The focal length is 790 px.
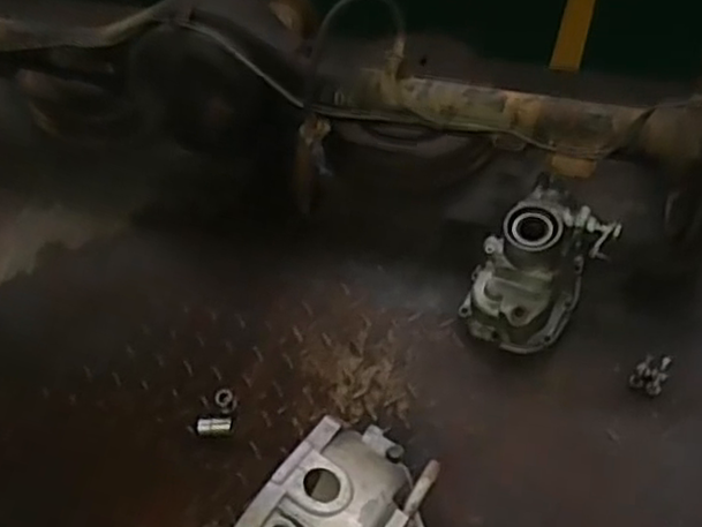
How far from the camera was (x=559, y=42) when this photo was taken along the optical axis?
2.224 metres

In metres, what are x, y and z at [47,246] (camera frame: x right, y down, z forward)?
(-0.421, -0.024, 1.112)

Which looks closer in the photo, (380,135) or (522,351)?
(522,351)

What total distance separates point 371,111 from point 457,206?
0.205 metres

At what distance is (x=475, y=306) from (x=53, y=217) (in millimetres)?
606

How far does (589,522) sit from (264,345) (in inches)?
17.25

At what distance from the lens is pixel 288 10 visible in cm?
116.9

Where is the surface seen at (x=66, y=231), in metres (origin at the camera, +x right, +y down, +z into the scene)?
(-0.400, -0.046, 1.123)

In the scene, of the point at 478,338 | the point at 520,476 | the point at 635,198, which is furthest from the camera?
the point at 635,198

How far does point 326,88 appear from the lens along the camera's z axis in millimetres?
990

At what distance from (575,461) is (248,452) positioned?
37.5 cm

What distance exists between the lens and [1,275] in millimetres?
1086

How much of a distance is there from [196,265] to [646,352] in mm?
599

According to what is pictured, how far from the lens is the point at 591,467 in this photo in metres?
0.874

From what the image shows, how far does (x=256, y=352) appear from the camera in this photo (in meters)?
0.998

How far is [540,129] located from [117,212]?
23.90 inches

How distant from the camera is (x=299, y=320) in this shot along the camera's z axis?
1.018m

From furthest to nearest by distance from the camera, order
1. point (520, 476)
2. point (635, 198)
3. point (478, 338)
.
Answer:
1. point (635, 198)
2. point (478, 338)
3. point (520, 476)

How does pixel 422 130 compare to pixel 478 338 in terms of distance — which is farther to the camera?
pixel 422 130

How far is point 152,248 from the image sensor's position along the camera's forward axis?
1.120 m

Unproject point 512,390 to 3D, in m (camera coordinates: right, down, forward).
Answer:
(0.192, 0.150, 0.929)

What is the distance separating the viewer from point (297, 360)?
989 mm

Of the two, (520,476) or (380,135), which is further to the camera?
(380,135)
